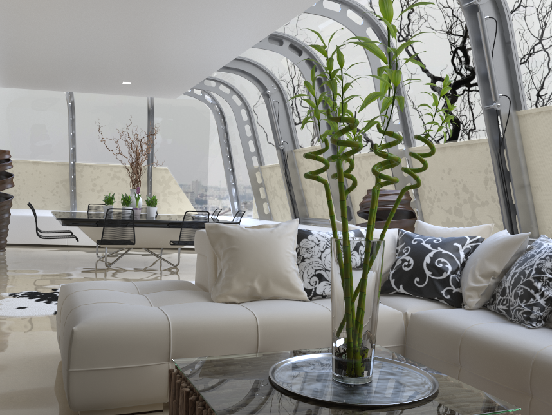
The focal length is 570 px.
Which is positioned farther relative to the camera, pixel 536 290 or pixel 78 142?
pixel 78 142

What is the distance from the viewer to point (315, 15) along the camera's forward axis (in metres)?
6.57

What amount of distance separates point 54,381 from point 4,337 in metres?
1.18

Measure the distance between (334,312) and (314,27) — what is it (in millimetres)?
5493

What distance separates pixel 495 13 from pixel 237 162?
7.66 metres

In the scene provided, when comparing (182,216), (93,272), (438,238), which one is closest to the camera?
(438,238)

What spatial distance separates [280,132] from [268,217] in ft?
7.21

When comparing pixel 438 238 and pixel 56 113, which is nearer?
pixel 438 238

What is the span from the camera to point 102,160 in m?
11.9

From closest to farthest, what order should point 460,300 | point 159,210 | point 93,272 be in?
point 460,300 < point 93,272 < point 159,210

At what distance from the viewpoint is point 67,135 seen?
38.2ft

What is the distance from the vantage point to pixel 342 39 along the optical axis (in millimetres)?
6855

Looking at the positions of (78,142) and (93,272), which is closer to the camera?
(93,272)

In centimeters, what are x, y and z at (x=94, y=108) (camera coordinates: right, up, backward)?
(-365, 199, -1154)

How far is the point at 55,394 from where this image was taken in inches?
120

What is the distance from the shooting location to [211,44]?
6.75 meters

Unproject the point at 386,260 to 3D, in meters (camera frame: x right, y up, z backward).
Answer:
(0.75, -0.36, -3.85)

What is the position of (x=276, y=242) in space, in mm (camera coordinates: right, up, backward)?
(2, -214, -3477)

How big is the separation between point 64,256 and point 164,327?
780 cm

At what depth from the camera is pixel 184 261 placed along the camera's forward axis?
387 inches

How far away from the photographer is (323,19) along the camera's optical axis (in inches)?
261

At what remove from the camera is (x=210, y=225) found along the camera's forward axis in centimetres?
362

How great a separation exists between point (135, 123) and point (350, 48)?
6.18 metres
